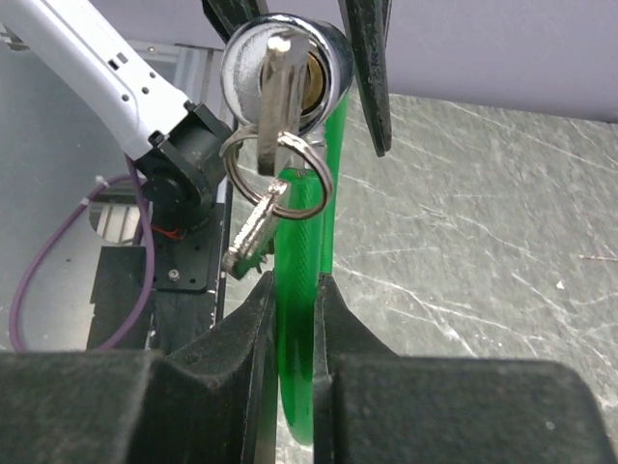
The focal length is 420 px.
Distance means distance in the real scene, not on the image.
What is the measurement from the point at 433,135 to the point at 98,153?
0.470 m

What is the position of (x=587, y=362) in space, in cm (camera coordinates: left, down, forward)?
(-33.8, 15.8, 49.8)

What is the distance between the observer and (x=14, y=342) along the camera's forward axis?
0.397 m

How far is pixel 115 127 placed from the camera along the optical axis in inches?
14.10

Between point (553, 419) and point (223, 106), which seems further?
point (223, 106)

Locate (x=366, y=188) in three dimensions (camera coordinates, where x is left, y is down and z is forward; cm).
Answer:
(-7.8, -5.8, 56.9)

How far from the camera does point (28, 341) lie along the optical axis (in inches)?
15.82

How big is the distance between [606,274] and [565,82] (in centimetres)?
34.3

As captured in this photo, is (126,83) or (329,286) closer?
(329,286)

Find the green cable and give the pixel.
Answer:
[300, 242]

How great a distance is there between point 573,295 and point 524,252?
0.080m

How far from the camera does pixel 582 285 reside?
0.552 metres

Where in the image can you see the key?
(277,97)

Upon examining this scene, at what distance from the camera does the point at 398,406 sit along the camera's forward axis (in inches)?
1.22

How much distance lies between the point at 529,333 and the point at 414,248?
171 mm

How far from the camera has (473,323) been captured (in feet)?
1.630

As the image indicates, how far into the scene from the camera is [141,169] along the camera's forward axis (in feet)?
1.262

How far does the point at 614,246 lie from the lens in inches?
23.55

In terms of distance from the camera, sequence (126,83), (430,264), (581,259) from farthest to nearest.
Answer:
(581,259) → (430,264) → (126,83)
